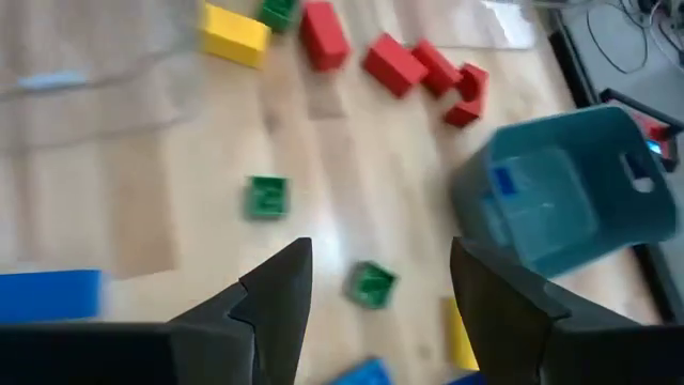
After a quarter turn clockwise of the image, which of the small blue plastic brick near (369, 368) or the blue block near (50, 295) lies closer to the right edge? the blue block
Suppose the green block near (371, 282) and the blue block near (50, 295) swapped spots. In the image, which side of the blue block near (50, 295) would the green block near (371, 282) then be on: right or left? left
Which sits closer to the frame's right border: the blue block near (50, 295) or the green block near (371, 282)? the green block
